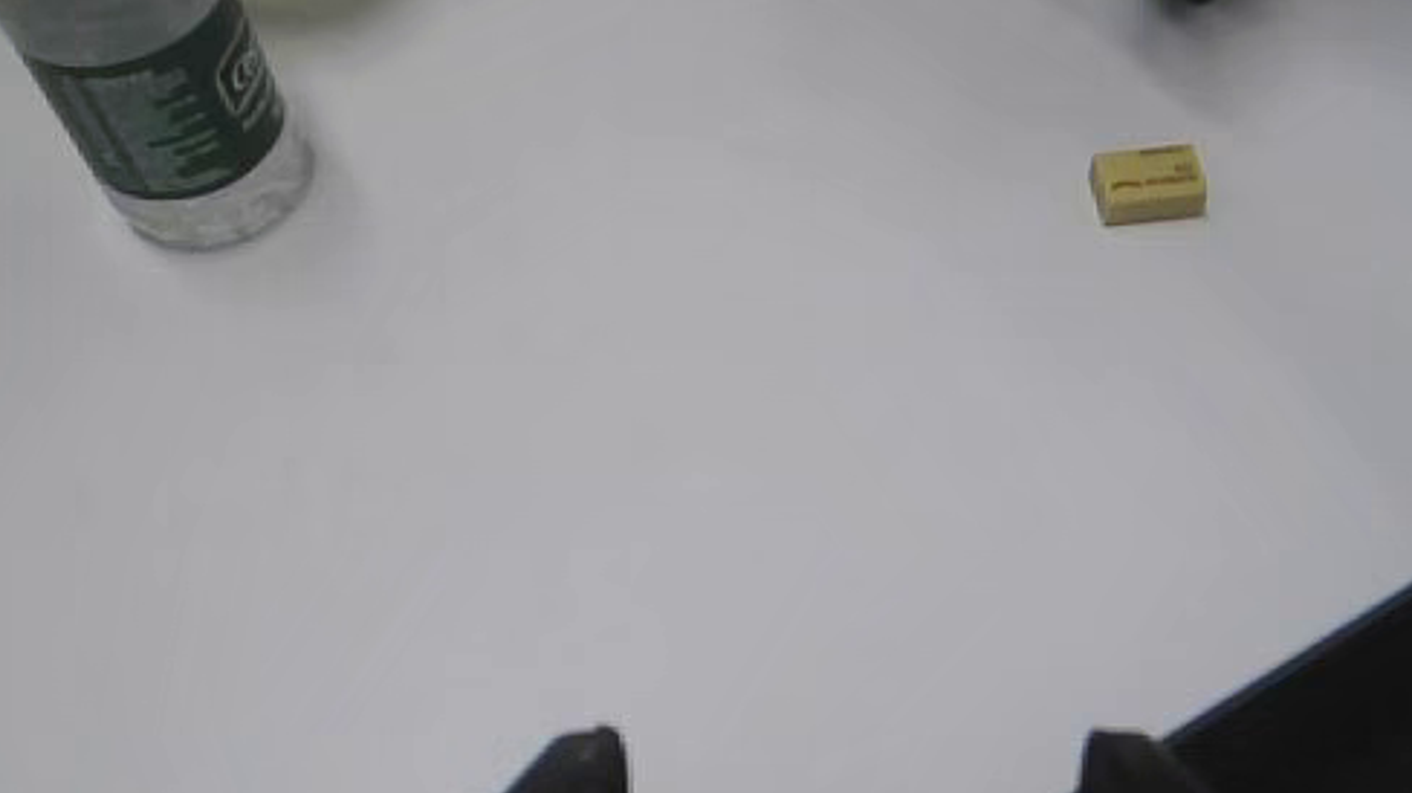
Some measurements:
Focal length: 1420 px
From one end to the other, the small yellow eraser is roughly 0.034 m.
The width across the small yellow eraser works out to 0.023 m.
